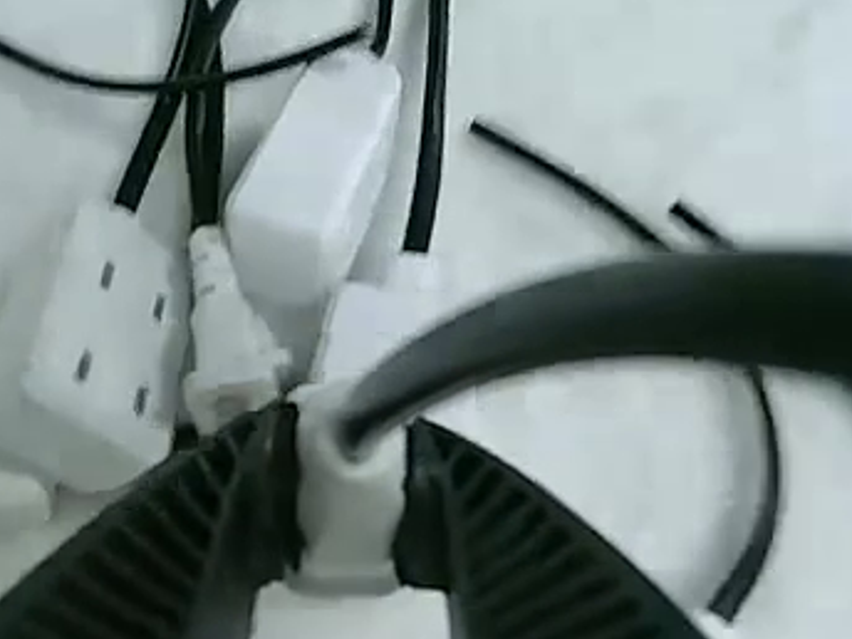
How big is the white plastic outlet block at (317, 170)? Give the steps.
Physical size ≈ 5.7 cm
Endpoints: (258, 300), (370, 57)
Size in pixels = √((370 - 258)² + (300 - 57)²) = 268 px
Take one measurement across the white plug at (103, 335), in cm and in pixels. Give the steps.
Physical size ≈ 5.1 cm
Endpoints: (45, 476), (146, 234)
Size in pixels = √((146 - 45)² + (476 - 234)²) = 262 px
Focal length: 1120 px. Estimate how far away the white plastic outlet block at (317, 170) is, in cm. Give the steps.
Distance from the camera = focal length × physical size / size in pixels = 1120 × 5.7 / 268 = 23.8 cm
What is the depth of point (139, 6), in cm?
28.1
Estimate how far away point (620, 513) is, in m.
0.209
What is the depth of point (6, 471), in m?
0.211
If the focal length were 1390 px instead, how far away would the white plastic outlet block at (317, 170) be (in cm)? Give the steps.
Distance from the camera = focal length × physical size / size in pixels = 1390 × 5.7 / 268 = 29.6 cm
